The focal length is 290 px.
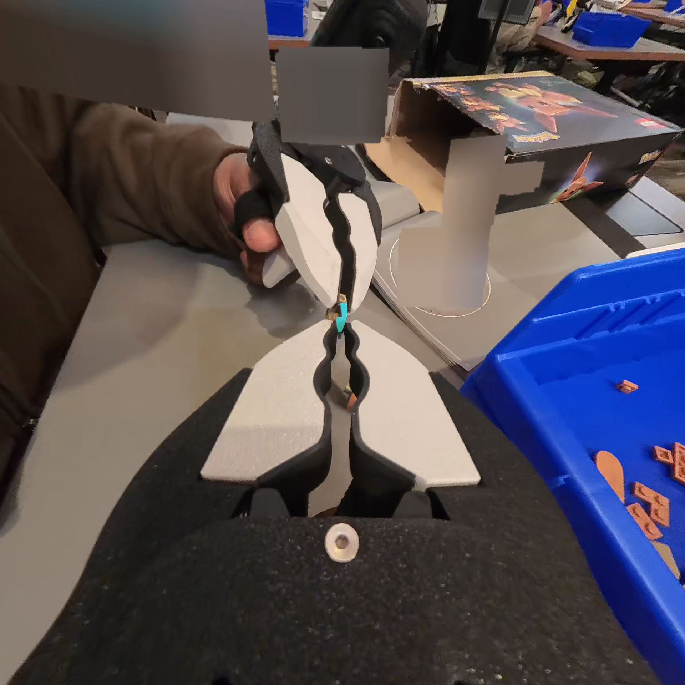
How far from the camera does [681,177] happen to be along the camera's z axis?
230.3 centimetres

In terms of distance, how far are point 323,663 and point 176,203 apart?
320 millimetres

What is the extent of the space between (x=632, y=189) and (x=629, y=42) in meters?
2.173

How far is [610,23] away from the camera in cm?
152.5

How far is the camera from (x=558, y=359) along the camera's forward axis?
6.83 inches

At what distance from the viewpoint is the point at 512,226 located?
0.364m

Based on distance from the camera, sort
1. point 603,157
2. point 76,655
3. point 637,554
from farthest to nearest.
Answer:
point 603,157 → point 637,554 → point 76,655

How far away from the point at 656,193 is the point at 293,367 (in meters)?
0.630

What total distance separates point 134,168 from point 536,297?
1.343 ft

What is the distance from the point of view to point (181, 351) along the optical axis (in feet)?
0.779

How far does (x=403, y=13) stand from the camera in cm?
14.5

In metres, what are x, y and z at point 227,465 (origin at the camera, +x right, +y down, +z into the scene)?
(-0.026, 0.028, 0.066)

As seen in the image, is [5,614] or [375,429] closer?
[375,429]

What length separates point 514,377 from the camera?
5.81 inches

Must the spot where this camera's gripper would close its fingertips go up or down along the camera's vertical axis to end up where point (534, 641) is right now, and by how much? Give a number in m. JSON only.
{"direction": "down", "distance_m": 0.050}

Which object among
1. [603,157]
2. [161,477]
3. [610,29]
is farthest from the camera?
[610,29]

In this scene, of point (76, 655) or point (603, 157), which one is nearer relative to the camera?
point (76, 655)

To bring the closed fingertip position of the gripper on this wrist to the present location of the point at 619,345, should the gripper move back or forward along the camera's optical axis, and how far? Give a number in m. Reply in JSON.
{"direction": "forward", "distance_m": 0.040}

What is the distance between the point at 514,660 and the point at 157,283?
332mm

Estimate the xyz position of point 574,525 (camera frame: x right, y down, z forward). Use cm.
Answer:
(10.0, 7.9, 12.4)

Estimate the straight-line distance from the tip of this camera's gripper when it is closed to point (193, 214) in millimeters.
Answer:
214

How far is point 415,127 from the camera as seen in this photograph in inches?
19.75

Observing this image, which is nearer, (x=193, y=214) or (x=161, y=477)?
(x=161, y=477)

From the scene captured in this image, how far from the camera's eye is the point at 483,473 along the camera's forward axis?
0.216 ft

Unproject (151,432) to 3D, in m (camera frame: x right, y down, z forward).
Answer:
(-0.132, 0.062, 0.199)

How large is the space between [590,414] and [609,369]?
0.150 feet

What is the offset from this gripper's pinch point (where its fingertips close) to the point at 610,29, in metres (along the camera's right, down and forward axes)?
(1.445, -1.674, 1.402)
